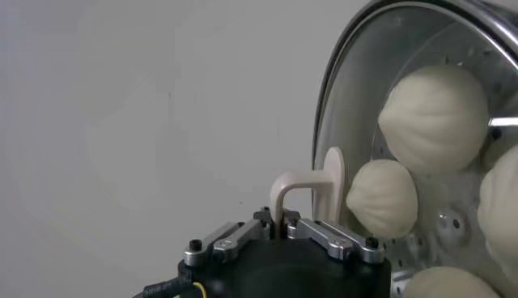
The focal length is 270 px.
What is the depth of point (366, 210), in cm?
25.0
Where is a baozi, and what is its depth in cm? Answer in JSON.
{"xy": [432, 120], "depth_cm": 17.9}
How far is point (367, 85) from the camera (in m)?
0.267
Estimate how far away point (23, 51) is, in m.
0.512
